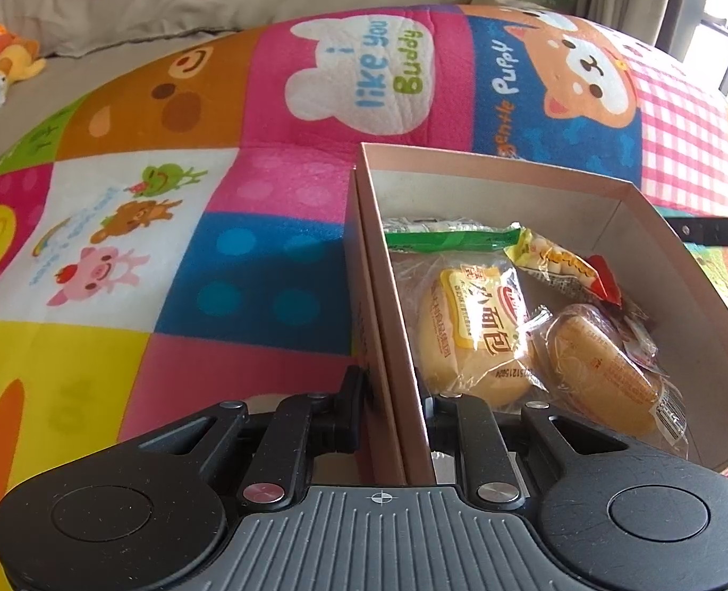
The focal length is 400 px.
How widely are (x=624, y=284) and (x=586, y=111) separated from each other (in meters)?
0.20

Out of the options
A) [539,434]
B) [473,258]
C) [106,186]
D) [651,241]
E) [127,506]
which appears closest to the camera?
[127,506]

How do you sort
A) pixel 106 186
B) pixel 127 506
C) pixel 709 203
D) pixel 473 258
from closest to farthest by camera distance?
pixel 127 506, pixel 473 258, pixel 106 186, pixel 709 203

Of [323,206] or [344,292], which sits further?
[323,206]

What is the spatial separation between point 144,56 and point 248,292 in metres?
0.88

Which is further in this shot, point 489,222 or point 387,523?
point 489,222

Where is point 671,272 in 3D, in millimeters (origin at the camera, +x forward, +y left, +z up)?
(191, -188, 13)

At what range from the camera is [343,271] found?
0.23 metres

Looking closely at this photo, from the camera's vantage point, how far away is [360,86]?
1.010 feet

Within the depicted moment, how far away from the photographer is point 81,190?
0.935 ft

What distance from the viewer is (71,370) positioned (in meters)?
0.16

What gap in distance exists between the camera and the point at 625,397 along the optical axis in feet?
0.44

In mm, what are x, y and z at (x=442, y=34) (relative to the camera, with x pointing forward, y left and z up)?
(314, -73, 247)

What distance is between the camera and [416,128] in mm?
317

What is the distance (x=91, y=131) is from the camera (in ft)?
0.94

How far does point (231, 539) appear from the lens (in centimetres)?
5.0

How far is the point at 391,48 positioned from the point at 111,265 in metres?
0.29

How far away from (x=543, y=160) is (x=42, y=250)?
1.432 ft

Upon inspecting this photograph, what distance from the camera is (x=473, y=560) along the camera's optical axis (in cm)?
4.5

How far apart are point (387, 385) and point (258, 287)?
0.12 metres

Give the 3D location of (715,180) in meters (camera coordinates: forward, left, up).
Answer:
(0.345, -0.449, 0.143)

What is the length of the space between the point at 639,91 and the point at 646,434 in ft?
1.30

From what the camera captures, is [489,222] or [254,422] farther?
[489,222]
